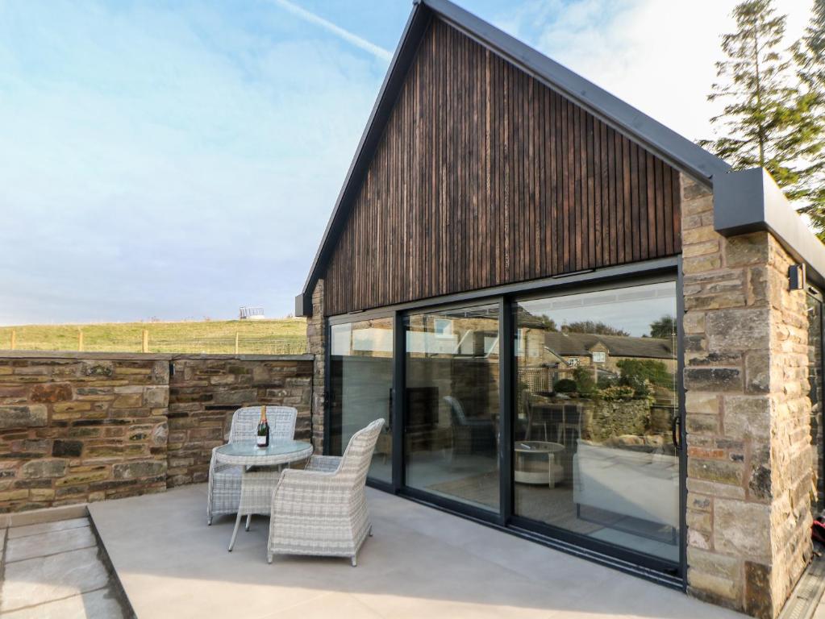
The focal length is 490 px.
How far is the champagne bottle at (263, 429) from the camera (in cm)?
461.7
